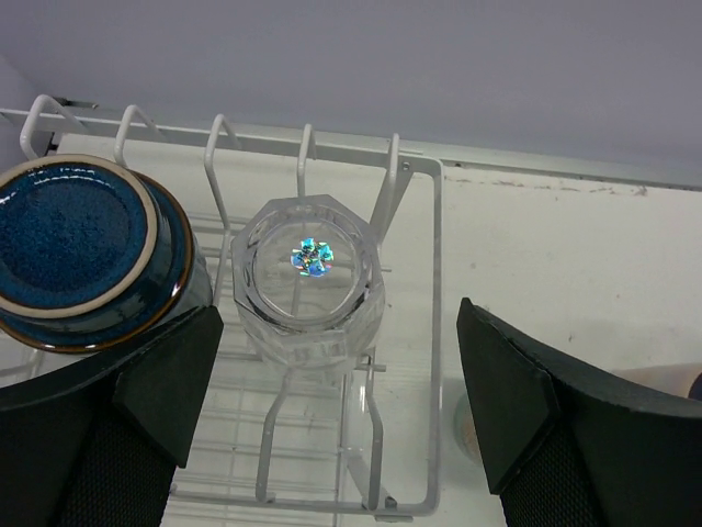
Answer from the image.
> Checking: how far is the dark blue mug at pixel column 78, row 250 from the shelf at pixel column 434, row 329? [inches]
12 in
> How far does the camera sit from the shelf at pixel column 434, row 329? [inches]
15 in
> In terms of depth, which comes first from the camera: point column 382, row 83 or point column 550, row 464?
Point column 550, row 464
> I want to know how far the dark blue mug at pixel column 78, row 250 is from the camera. [inches]
5 in
